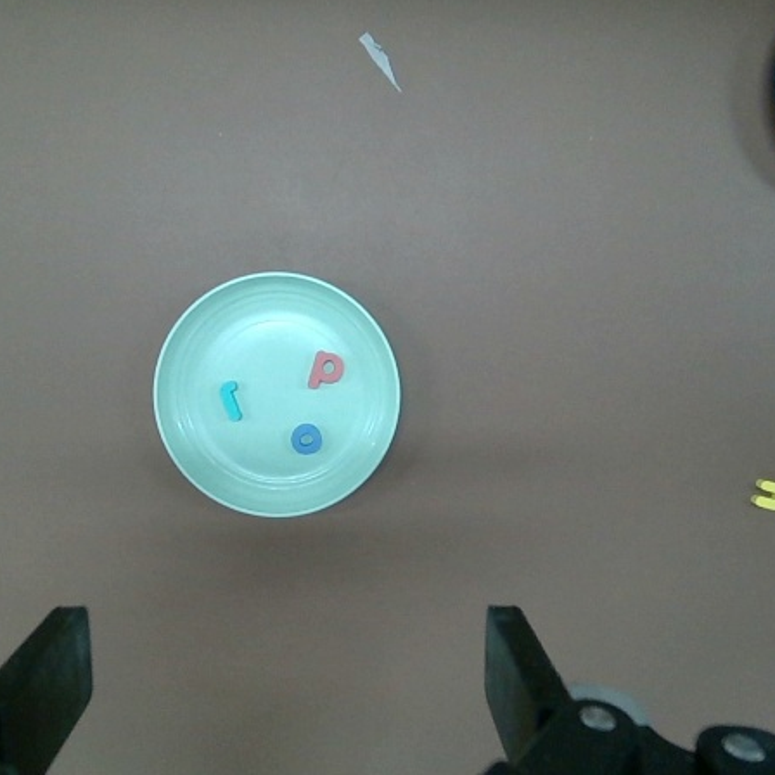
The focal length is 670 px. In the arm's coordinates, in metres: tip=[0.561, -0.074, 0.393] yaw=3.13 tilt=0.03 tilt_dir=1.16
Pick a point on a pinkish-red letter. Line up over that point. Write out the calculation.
Pinkish-red letter: at (327, 369)
Spot straight below the gripper: (325, 388)
Gap right in the image ≈ 0.002 m
Gap up in the image ≈ 0.016 m
Image right, in the arm's axes = (cos(yaw), sin(yaw)) = (cos(3.13), sin(3.13)) = (-1.000, 0.012)
Image up, in the arm's axes = (-sin(yaw), cos(yaw)) = (-0.012, -1.000)
Move = gap right × image right + gap up × image up = 0.002 × (-1.000, 0.012) + 0.016 × (-0.012, -1.000) = (-0.002, -0.016) m
Target = tip + move = (0.561, -0.074) + (-0.002, -0.016) = (0.559, -0.090) m
Length of the move = √((-0.002)² + (-0.016)²) = 0.016 m
Lined up to begin with (within 0.02 m)? 0.016 < 0.02, so yes
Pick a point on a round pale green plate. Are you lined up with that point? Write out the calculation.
Round pale green plate: at (182, 447)
Spot straight below the gripper: (325, 388)
Gap right in the image ≈ -0.116 m
Gap up in the image ≈ -0.044 m
Image right, in the arm's axes = (cos(yaw), sin(yaw)) = (cos(3.13), sin(3.13)) = (-1.000, 0.012)
Image up, in the arm's axes = (-sin(yaw), cos(yaw)) = (-0.012, -1.000)
Move = gap right × image right + gap up × image up = -0.116 × (-1.000, 0.012) + (-0.044) × (-0.012, -1.000) = (0.117, 0.043) m
Target = tip + move = (0.561, -0.074) + (0.117, 0.043) = (0.678, -0.031) m
Length of the move = √(0.117² + 0.043²) = 0.125 m
Lined up (within 0.02 m)? 0.125 ≥ 0.02, so no
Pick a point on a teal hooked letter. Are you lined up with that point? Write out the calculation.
Teal hooked letter: at (232, 400)
Spot straight below the gripper: (325, 388)
Gap right in the image ≈ -0.077 m
Gap up in the image ≈ -0.008 m
Image right, in the arm's axes = (cos(yaw), sin(yaw)) = (cos(3.13), sin(3.13)) = (-1.000, 0.012)
Image up, in the arm's axes = (-sin(yaw), cos(yaw)) = (-0.012, -1.000)
Move = gap right × image right + gap up × image up = -0.077 × (-1.000, 0.012) + (-0.008) × (-0.012, -1.000) = (0.077, 0.007) m
Target = tip + move = (0.561, -0.074) + (0.077, 0.007) = (0.638, -0.067) m
Length of the move = √(0.077² + 0.007²) = 0.077 m
Lined up (within 0.02 m)? 0.077 ≥ 0.02, so no
